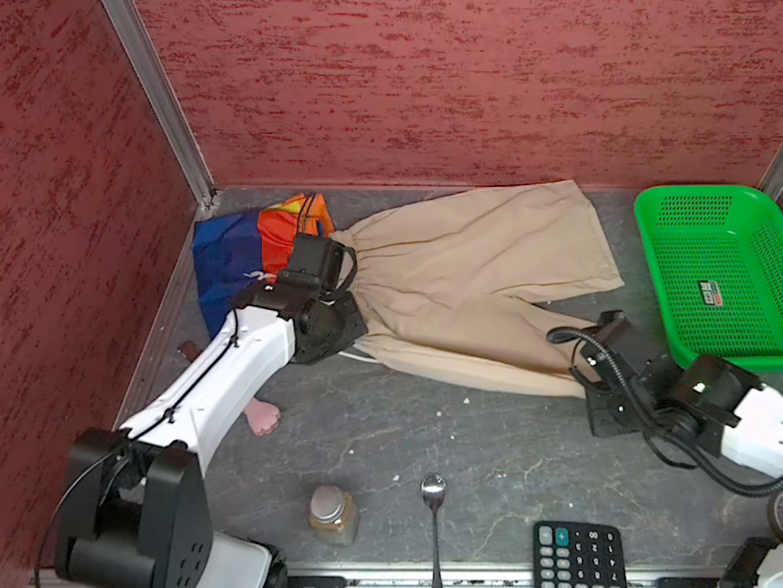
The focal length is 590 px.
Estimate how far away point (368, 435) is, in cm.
90.3
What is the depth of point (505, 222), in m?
1.171
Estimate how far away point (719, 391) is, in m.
0.540
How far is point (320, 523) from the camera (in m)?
0.737
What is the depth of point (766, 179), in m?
1.252
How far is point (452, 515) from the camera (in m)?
0.832
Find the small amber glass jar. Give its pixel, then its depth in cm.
(332, 512), 72.3 cm
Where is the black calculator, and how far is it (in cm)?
(584, 581), 75.8 cm
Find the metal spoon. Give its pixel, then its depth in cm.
(434, 487), 84.4 cm
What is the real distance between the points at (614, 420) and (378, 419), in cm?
38.3
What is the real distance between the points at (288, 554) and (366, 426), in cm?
19.8
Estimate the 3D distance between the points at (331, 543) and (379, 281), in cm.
42.3
